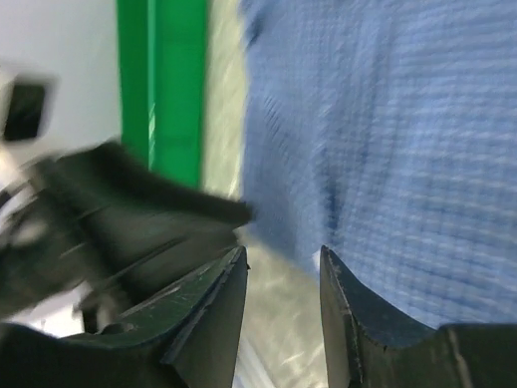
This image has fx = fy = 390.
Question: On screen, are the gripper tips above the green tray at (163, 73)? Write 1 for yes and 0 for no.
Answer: 0

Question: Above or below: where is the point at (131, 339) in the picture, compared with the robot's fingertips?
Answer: below

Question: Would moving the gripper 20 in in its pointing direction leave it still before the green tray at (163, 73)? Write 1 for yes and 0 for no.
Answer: 0

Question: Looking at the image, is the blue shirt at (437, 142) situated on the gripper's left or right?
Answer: right

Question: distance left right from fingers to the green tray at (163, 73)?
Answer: left 5.7 in

